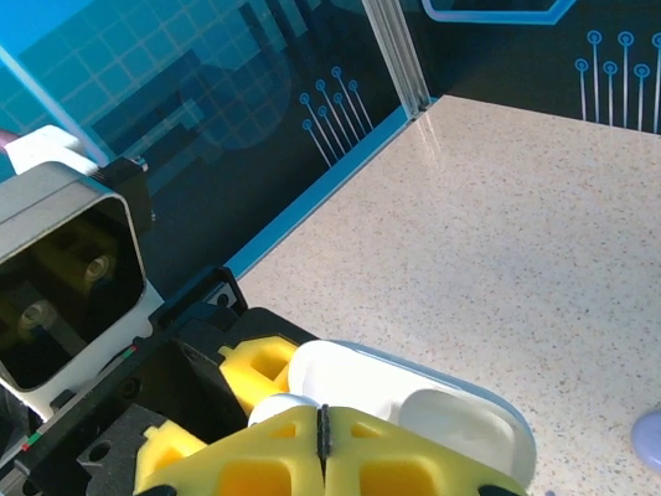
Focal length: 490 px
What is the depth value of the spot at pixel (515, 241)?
About 595 millimetres.
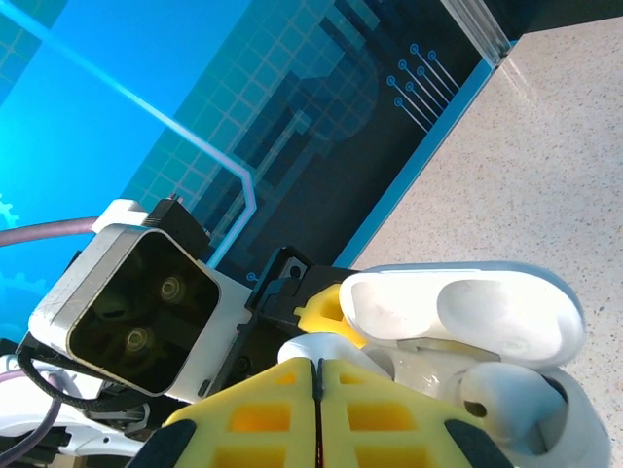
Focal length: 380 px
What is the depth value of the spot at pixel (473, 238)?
About 553 millimetres.
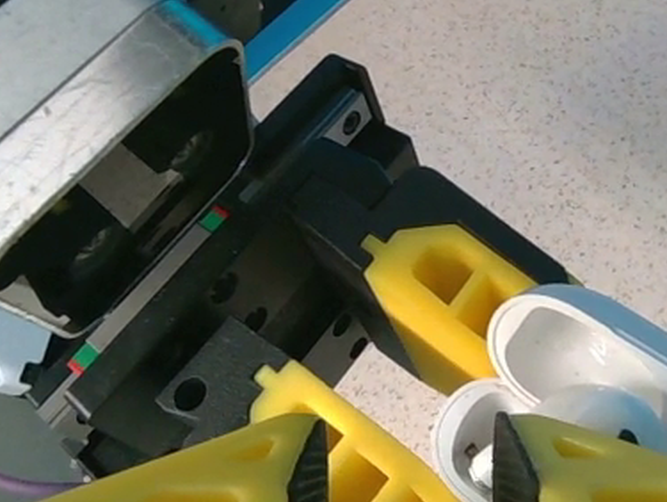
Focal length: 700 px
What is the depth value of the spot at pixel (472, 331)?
About 128 millimetres.
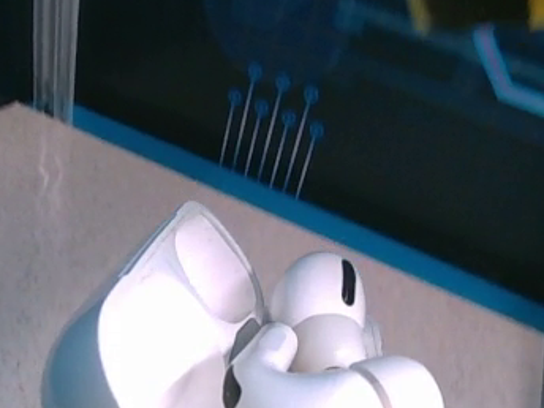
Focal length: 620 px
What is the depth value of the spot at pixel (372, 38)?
About 667 millimetres.
